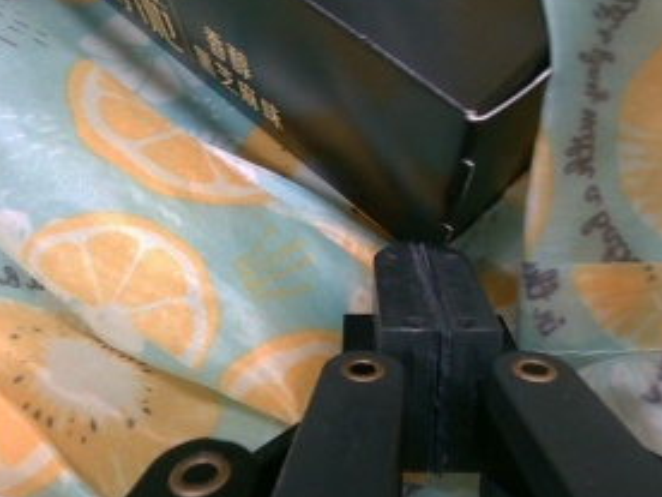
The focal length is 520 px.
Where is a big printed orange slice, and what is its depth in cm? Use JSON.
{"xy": [109, 260], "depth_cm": 11.6}
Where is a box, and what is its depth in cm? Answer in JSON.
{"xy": [380, 61], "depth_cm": 8.8}
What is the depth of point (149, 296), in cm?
11.4
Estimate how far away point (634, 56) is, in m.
0.09
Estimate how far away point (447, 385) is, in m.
0.08
